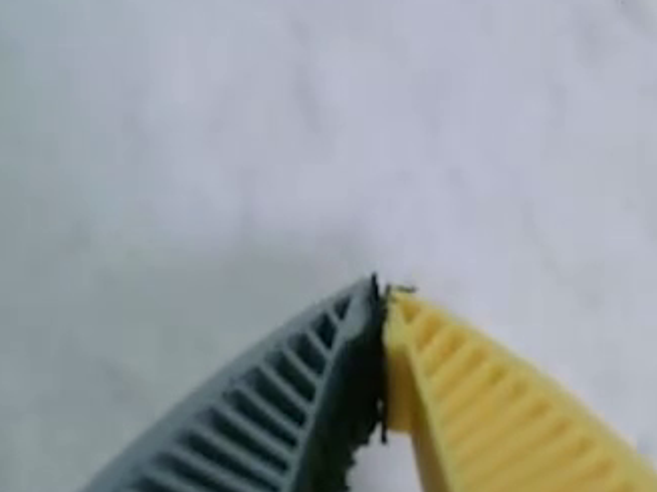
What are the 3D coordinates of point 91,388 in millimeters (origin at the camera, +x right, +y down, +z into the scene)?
(-38, 23, 157)

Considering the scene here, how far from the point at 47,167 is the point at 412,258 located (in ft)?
0.21

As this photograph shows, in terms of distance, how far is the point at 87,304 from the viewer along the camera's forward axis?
6.24 inches

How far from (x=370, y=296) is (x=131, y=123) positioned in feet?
0.19

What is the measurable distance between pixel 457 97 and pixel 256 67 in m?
0.04

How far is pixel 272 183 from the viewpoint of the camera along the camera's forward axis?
0.503 ft

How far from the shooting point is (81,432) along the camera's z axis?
15.7cm

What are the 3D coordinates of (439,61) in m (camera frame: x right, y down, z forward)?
(0.018, -0.031, 0.148)

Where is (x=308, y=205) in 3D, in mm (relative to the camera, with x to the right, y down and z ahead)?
(-3, -7, 151)

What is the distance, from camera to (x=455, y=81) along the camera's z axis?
0.15 m

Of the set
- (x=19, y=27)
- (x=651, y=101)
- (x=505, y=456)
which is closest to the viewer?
(x=505, y=456)

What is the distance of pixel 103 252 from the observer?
15.9 centimetres

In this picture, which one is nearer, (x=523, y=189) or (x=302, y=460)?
(x=302, y=460)

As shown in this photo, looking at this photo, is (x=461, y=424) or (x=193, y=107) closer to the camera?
(x=461, y=424)

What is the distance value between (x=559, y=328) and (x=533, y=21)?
5.1cm

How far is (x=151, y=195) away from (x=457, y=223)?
52 millimetres

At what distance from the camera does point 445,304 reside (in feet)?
0.47

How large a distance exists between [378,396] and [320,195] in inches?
1.58

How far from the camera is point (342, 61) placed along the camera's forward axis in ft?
0.50

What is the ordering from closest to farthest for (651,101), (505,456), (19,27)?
(505,456)
(651,101)
(19,27)

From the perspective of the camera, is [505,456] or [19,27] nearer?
[505,456]

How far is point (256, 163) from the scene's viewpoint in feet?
0.51

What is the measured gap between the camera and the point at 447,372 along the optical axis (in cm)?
10.9
